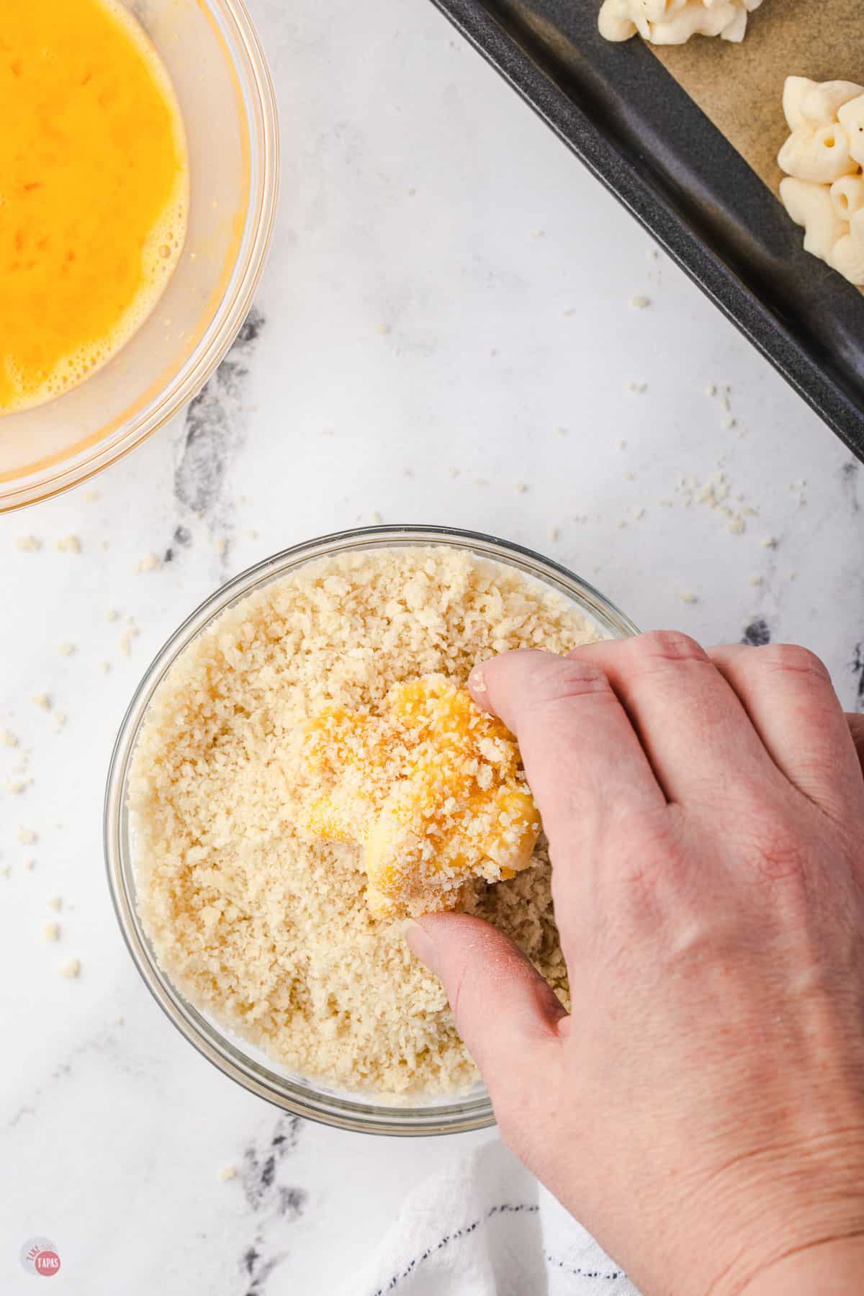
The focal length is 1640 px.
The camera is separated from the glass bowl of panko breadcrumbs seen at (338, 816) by 32.0 centimeters.
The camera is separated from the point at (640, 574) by 38.8 centimeters.
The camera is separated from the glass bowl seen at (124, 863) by 35.7 centimeters.
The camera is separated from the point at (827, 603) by 39.4 centimeters.
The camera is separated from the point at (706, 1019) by 26.9 centimeters.
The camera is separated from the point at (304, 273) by 38.3 centimeters.
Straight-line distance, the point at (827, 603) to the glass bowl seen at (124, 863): 17.6 centimeters.
